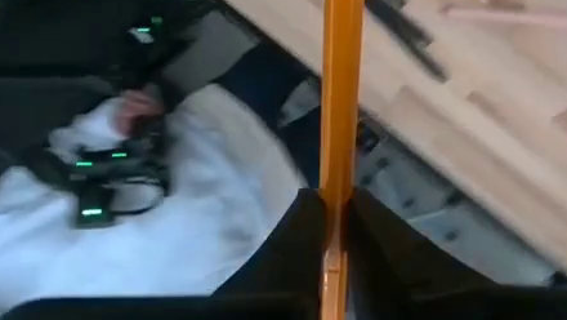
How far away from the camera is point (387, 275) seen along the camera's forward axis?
66mm

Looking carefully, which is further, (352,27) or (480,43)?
(480,43)

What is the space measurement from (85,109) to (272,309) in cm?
85.8

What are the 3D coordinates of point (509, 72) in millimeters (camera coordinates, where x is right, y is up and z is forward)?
(200, 77, 361)

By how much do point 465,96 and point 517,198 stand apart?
0.15 meters

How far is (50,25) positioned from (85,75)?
21.2 cm

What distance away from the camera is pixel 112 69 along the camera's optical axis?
0.81 m

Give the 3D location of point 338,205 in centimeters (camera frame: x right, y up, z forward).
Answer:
(1.2, -1.0, 9.5)

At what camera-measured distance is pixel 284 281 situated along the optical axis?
0.206ft

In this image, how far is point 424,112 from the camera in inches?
19.06

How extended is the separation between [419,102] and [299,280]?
0.45 metres

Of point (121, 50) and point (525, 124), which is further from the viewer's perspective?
point (121, 50)

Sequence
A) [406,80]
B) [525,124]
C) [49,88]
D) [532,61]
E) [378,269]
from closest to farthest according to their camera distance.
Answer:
[378,269], [532,61], [525,124], [406,80], [49,88]

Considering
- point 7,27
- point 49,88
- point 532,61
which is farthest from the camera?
point 49,88

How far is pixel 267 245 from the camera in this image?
0.07 m

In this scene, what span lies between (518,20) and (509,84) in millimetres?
71

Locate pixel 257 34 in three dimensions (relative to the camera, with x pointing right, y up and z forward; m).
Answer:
(-0.037, 0.178, 0.587)

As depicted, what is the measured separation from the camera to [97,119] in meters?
0.79

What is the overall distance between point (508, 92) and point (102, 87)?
2.313 feet

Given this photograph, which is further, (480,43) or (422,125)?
(422,125)

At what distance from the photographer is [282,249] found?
7.2 cm

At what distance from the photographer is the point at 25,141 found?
760 mm

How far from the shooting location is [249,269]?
6.7 cm
